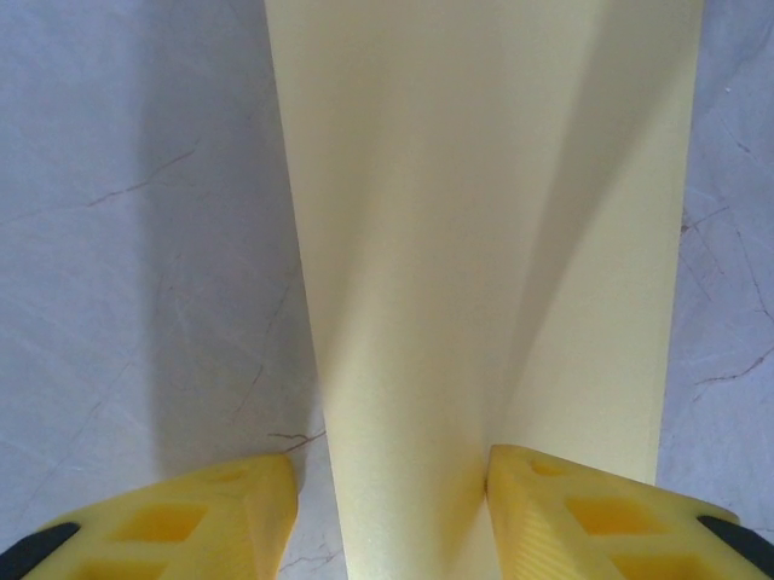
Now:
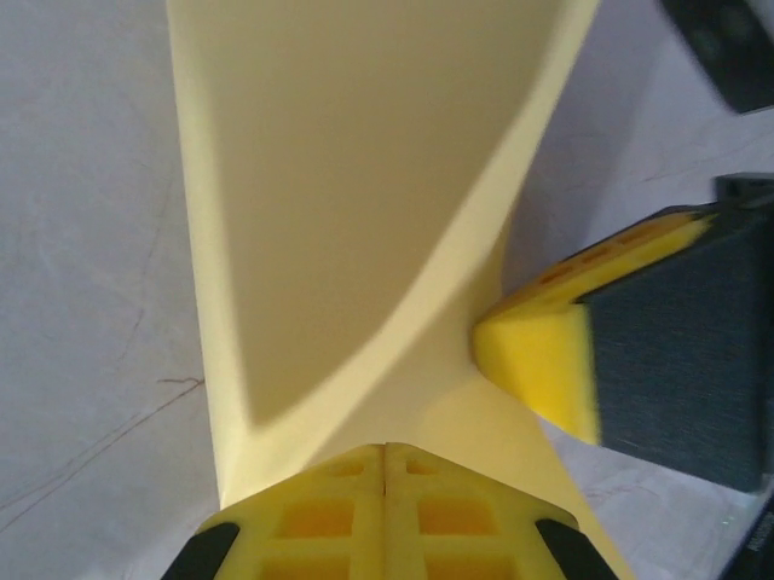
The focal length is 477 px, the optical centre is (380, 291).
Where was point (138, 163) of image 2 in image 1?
[274, 221]
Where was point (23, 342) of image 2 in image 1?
[153, 389]
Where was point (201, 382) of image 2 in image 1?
[310, 439]
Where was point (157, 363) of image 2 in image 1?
[270, 417]
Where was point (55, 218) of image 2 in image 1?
[191, 275]
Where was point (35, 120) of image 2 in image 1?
[183, 179]
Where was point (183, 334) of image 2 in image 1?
[298, 392]
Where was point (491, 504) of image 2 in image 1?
on the gripper
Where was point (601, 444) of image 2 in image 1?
moved
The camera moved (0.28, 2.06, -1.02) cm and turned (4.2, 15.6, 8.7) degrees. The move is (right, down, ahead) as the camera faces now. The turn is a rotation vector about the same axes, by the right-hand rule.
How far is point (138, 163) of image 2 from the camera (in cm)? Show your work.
Same point in image 1: (274, 221)
Lens distortion: small
Corrected for the turn = (274, 221) rotated by (-4.2, -15.6, -8.7) degrees = (119, 280)
Shift in y = 280 − 163 = 117 px
Pixels from centre = 280 − 291 = -11 px
Depth = (focal length × move down − pixels from centre × move ahead) / shift = (477 × 2.06 − (-11) × (-1.02)) / 117 = (982.62 − 11.22) / 117 = 971.4 / 117 = 8.3 cm
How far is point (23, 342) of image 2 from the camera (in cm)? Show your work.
Same point in image 1: (153, 389)
Lens distortion: small
Corrected for the turn = (153, 389) rotated by (-4.2, -15.6, -8.7) degrees = (-17, 501)
Shift in y = 501 − 342 = 159 px
Pixels from centre = 501 − 291 = 210 px
Depth = (focal length × move down − pixels from centre × move ahead) / shift = (477 × 2.06 − 210 × (-1.02)) / 159 = (982.62 − (-214.2)) / 159 = 1196.82 / 159 = 7.5 cm
